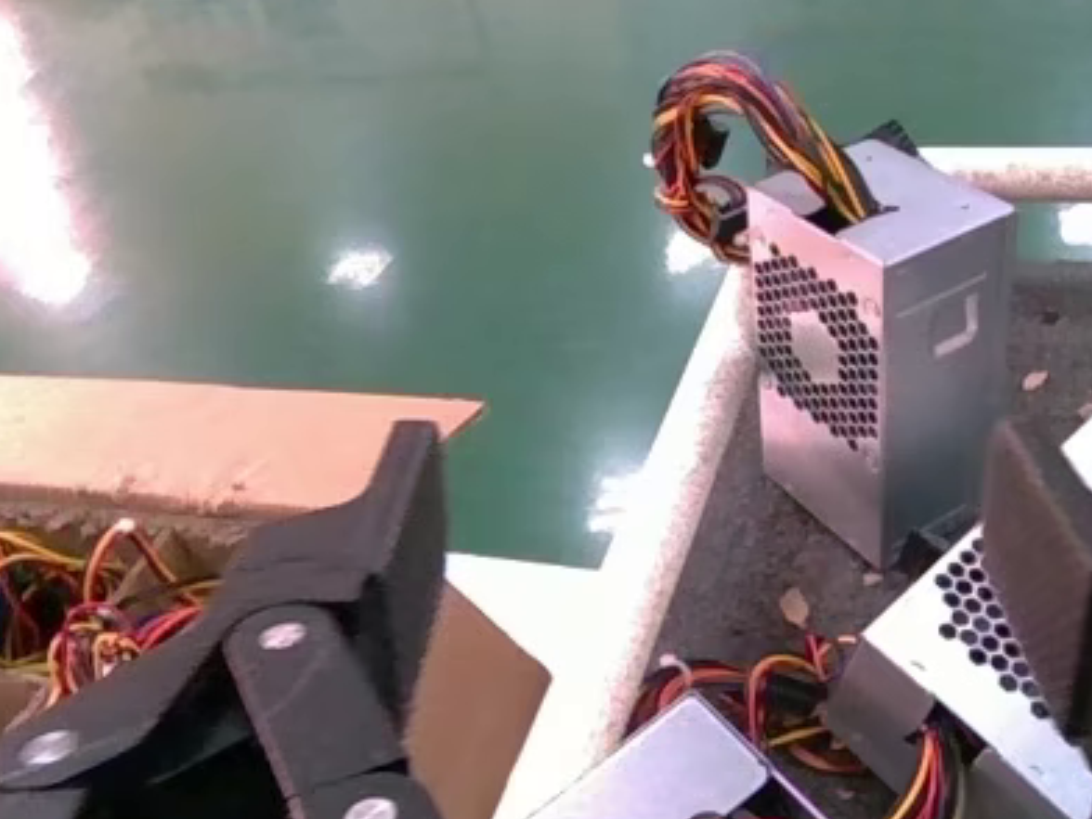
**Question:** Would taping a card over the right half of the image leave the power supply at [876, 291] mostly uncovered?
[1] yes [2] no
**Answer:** 2

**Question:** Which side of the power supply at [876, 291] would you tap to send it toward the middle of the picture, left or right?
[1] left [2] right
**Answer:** 2

